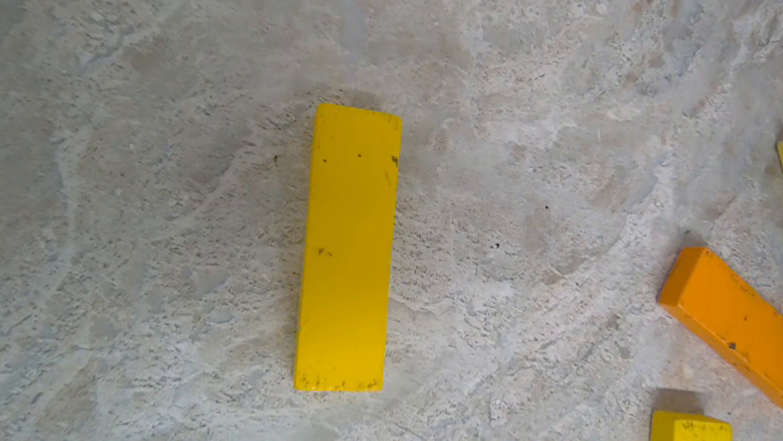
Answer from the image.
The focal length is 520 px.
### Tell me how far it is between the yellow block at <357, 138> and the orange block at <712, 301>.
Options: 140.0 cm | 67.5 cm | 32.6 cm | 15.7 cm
15.7 cm

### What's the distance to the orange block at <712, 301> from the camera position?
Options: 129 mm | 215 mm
215 mm

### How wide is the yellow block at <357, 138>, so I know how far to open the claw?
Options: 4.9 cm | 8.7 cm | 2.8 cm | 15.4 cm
2.8 cm

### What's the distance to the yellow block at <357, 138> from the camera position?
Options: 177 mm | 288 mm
177 mm

